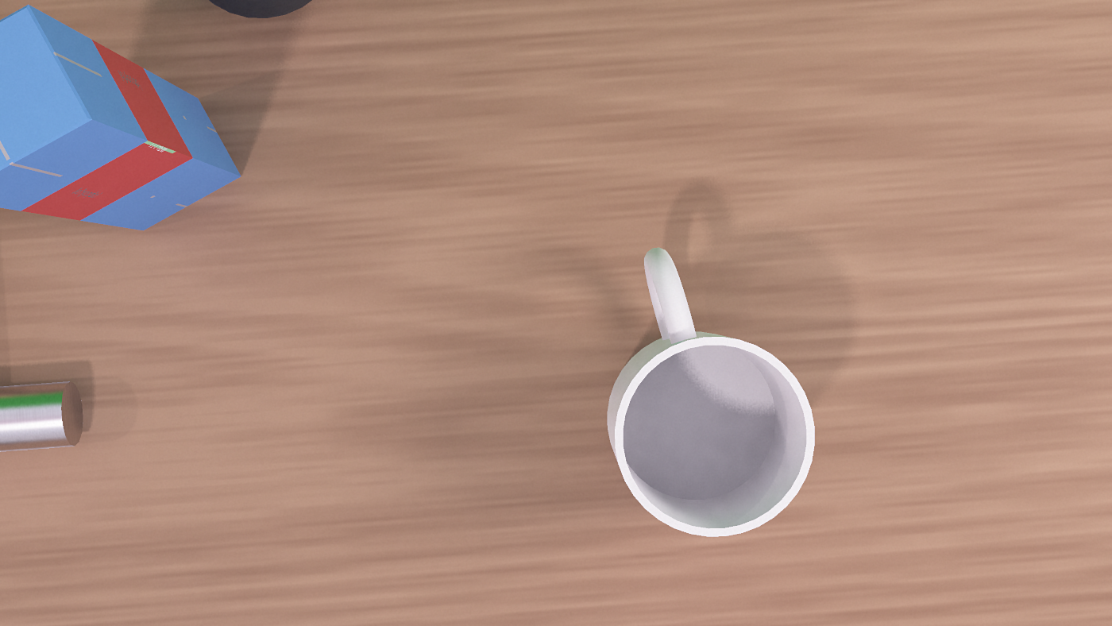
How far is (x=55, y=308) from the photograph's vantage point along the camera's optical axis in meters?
0.625

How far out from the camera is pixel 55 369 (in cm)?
62.6

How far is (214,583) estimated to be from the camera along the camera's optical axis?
62.7cm

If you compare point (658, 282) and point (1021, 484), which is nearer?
point (658, 282)

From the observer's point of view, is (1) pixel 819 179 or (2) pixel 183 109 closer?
(2) pixel 183 109

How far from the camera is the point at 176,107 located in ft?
1.849

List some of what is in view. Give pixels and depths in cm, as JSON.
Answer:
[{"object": "mug", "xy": [707, 422], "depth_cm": 62.2}]

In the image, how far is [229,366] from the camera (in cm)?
62.6

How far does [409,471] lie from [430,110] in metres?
0.153

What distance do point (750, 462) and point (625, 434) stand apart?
5.4cm

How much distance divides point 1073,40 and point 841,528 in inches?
8.99

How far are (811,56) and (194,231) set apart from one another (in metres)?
0.271

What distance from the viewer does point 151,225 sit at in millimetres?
622

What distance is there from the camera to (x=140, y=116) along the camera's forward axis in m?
0.491

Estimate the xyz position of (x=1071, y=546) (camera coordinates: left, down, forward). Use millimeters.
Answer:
(-219, 99, 626)

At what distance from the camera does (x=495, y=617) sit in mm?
627

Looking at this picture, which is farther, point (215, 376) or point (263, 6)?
point (215, 376)

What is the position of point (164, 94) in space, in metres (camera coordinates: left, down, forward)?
(0.147, -0.082, 0.555)
